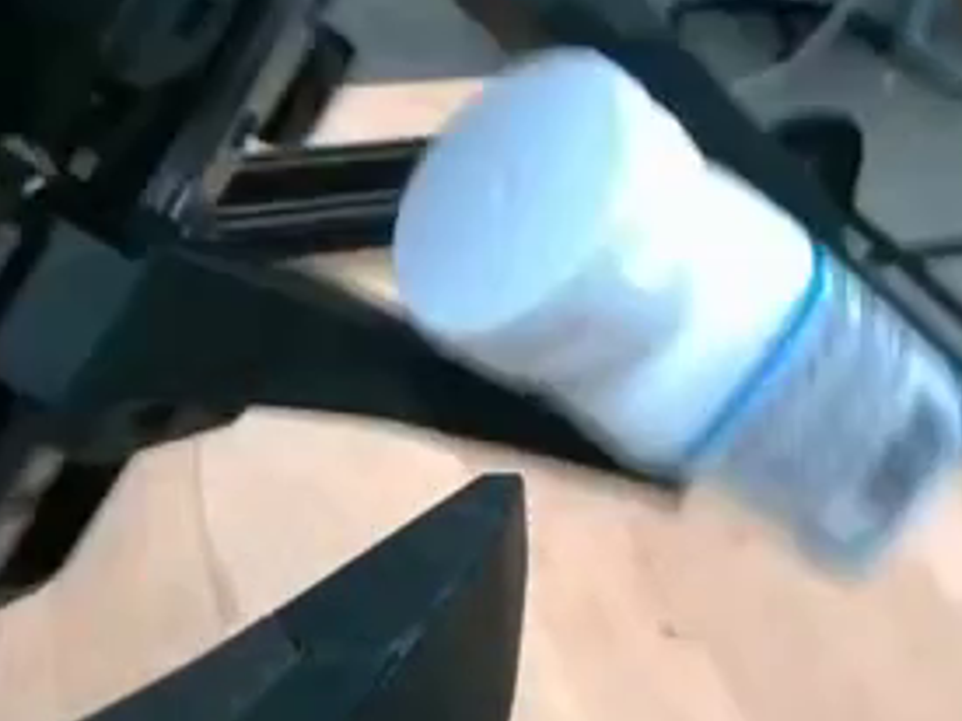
Can you tell whether the white-capped bottle is broader than 70 millimetres? Reply YES or NO.
NO

Tell me the actual length of the white-capped bottle.
I'd guess 82 millimetres.

